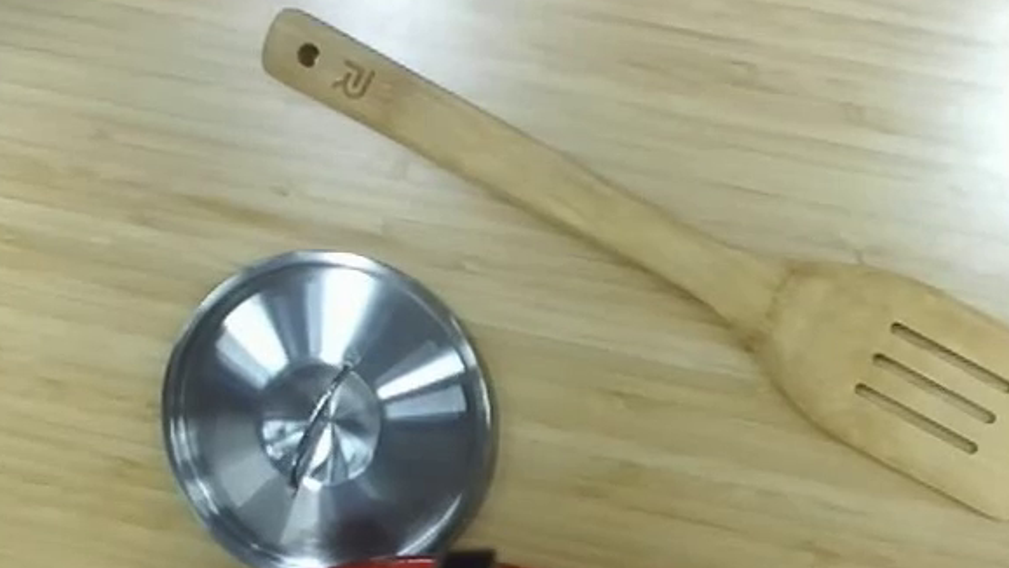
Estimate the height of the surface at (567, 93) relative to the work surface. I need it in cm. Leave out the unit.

0.0

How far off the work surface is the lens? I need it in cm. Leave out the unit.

44.2

